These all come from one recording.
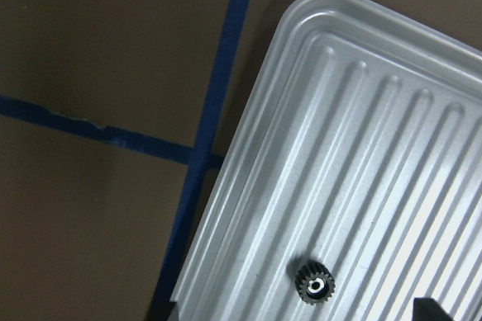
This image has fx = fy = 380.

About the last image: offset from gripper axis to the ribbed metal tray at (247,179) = Left 2.1 centimeters, then up 4.6 centimeters.
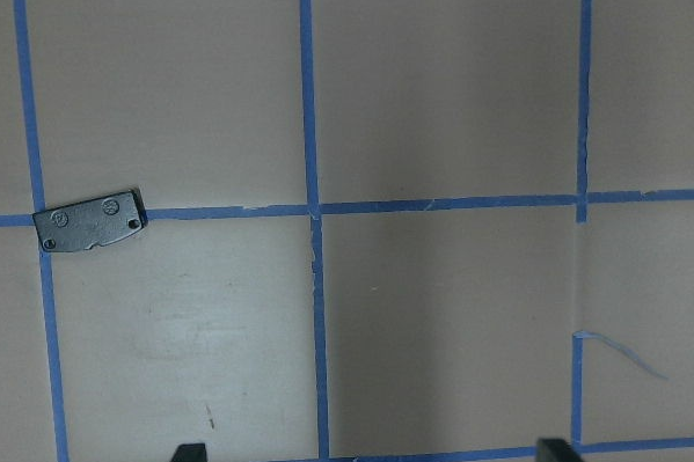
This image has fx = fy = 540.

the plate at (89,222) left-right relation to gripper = Left.
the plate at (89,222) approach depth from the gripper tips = 31.0 centimeters.
